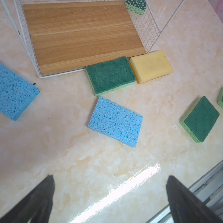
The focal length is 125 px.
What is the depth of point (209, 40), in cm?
47.7
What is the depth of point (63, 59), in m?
0.301
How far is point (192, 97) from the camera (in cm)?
38.4
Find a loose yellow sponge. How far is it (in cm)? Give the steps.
Location: (151, 66)
Edges: (146, 53), (155, 78)
Apparent span = √((155 − 146)² + (78 − 53)²) = 27 px
True span ≈ 7.3 cm
Depth = focal length × true span ÷ apparent span = 125 × 7.3 ÷ 27 = 33.8 cm
